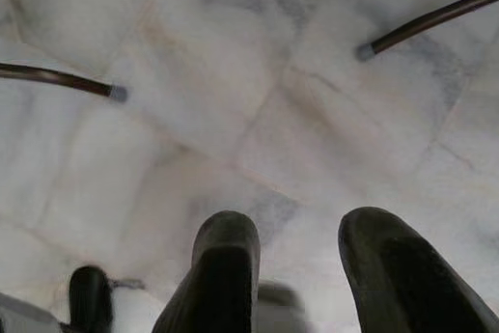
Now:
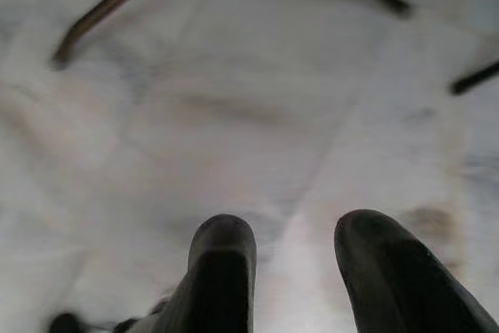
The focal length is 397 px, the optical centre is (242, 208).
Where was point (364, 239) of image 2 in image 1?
on the gripper
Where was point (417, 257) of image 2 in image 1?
on the gripper
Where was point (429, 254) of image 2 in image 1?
on the gripper
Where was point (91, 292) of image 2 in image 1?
out of view
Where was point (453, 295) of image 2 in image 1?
on the gripper
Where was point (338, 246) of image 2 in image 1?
on the gripper
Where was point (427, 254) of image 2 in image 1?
on the gripper
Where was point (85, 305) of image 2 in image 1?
out of view
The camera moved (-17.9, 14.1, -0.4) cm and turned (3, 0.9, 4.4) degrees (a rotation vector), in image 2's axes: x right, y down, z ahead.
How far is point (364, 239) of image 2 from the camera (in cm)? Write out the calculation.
In image 1: it moves with the camera, so can't triangulate
Depth by eye ≈ 8.4 cm
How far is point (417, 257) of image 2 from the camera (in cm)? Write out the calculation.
In image 1: it moves with the camera, so can't triangulate
Depth by eye ≈ 7.0 cm
